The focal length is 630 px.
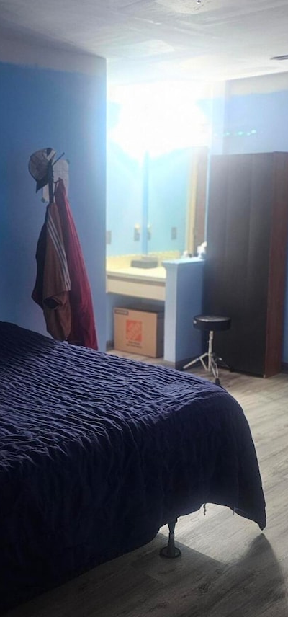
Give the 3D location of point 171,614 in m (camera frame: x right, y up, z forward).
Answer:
(0.09, -1.05, 2.13)

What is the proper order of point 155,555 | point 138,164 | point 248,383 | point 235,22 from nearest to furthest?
point 155,555 → point 235,22 → point 248,383 → point 138,164

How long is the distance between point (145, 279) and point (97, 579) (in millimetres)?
3226

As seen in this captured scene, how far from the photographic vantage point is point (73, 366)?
300cm

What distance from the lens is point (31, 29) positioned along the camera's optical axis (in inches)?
137

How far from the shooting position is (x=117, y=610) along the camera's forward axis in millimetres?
2138

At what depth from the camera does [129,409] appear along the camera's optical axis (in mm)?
2334

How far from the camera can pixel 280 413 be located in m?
4.15

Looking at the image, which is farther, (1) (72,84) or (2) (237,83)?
(2) (237,83)

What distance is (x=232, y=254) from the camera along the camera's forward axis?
200 inches

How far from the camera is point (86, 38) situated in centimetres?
370

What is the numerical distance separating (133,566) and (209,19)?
2.67 metres

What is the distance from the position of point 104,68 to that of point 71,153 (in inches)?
25.6

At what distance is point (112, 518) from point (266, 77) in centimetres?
408

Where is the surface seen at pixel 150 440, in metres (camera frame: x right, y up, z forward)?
(0.02, -0.47, 2.20)

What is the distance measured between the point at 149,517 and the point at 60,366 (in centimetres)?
106

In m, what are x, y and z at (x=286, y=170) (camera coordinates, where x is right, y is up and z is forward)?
(1.10, 1.06, 4.89)

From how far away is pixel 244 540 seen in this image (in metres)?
2.62

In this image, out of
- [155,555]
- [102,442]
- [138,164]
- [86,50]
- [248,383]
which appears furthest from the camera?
[138,164]

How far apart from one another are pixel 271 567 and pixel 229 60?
131 inches

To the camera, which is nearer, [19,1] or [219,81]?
[19,1]

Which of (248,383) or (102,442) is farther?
(248,383)

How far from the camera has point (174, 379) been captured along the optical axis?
2.73 m
